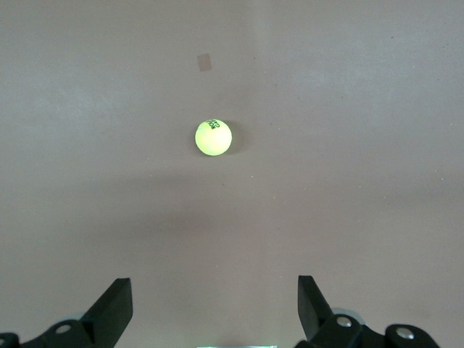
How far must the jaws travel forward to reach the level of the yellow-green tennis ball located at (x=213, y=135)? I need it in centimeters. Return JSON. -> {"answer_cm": 35.1}
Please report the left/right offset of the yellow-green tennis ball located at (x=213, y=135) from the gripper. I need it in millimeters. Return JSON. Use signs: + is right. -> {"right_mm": -27}
